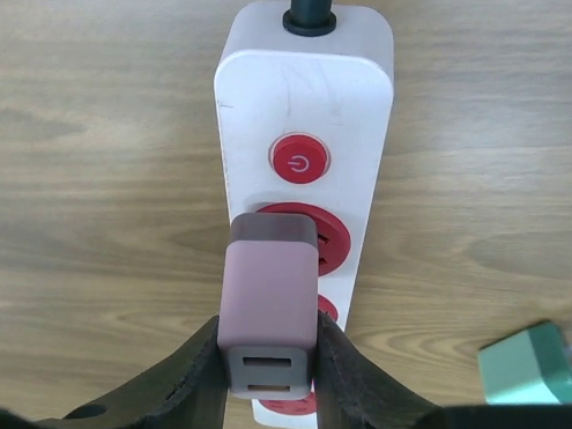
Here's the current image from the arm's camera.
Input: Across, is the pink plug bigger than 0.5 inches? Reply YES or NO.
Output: YES
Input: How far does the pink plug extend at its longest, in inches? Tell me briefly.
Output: 2.2 inches.
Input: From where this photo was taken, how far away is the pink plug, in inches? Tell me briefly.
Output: The camera is 4.9 inches from the pink plug.
